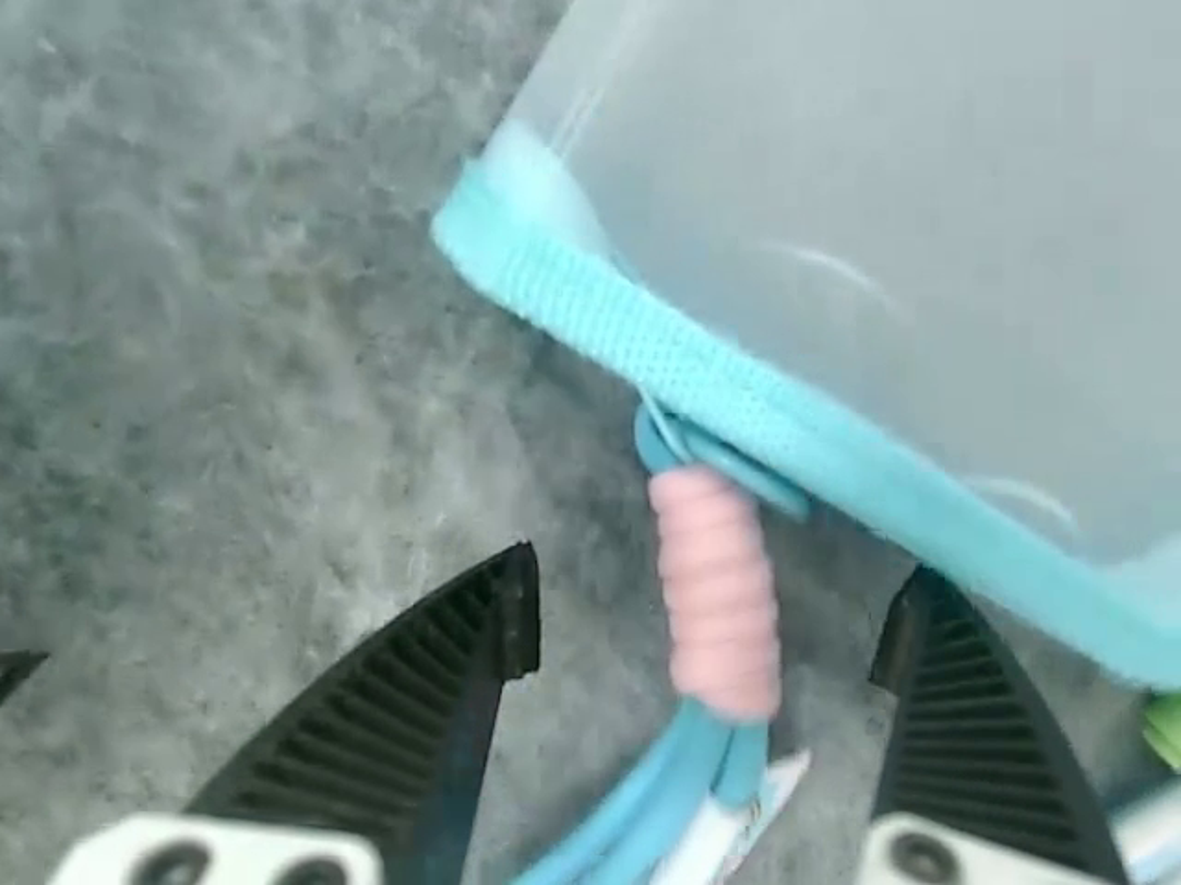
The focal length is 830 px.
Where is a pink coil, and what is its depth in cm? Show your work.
Pixel: (715, 566)
Edge pixels: (703, 466), (733, 719)
Apparent size = √((733 - 703)² + (719 - 466)²) = 255 px
Real size ≈ 3.8 cm
Depth = focal length × real size / apparent size = 830 × 3.8 / 255 = 12.4 cm
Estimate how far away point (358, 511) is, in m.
0.132
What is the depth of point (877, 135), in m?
0.116
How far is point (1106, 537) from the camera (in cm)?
13.3
